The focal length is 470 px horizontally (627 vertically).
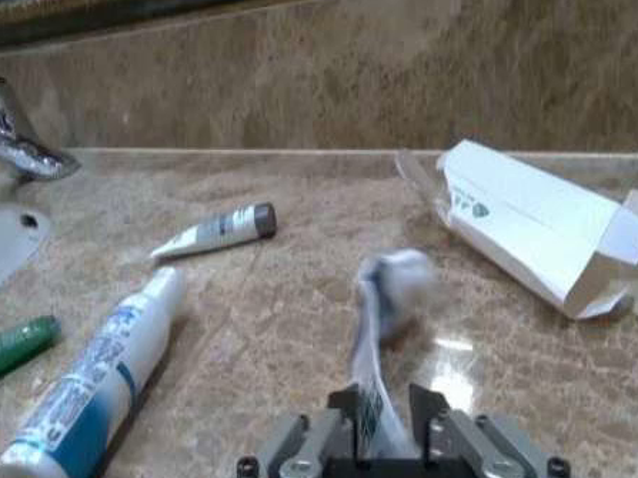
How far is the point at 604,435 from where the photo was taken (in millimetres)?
204

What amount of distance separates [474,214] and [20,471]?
0.282 m

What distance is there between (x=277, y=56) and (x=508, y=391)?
38.0 cm

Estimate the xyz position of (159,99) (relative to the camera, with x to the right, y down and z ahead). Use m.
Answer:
(-0.210, -0.139, 0.642)

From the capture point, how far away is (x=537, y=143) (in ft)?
1.322

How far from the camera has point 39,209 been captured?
62.9 centimetres

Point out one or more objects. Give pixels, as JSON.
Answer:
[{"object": "sachet", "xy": [378, 334]}]

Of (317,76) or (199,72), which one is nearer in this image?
(317,76)

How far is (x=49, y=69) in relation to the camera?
2.450 ft

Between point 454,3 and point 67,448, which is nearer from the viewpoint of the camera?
point 67,448

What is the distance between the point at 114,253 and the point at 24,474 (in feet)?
0.839

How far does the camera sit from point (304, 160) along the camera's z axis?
0.528 metres

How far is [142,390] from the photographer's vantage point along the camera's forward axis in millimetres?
315

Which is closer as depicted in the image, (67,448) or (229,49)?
(67,448)

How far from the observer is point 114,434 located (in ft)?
0.953

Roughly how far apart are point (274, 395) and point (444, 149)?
26.8 centimetres

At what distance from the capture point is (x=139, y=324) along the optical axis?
0.305 metres

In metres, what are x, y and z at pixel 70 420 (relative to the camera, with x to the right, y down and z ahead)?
(-0.130, 0.072, 0.255)
